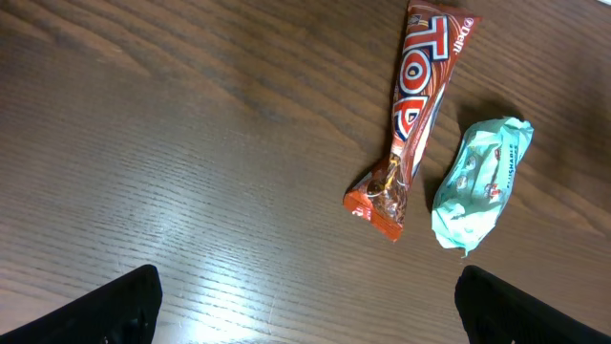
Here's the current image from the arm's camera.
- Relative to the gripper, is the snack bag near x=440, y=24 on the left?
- no
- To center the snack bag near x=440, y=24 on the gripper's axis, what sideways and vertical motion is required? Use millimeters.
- right 93 mm, up 71 mm
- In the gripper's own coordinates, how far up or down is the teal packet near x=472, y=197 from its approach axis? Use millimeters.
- down 52 mm
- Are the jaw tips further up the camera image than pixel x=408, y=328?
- yes
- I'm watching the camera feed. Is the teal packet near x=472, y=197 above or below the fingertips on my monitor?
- above
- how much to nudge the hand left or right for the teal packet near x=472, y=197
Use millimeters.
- right 129 mm
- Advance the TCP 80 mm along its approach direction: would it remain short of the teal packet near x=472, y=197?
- yes
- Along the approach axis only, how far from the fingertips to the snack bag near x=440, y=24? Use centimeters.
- 16.8 cm
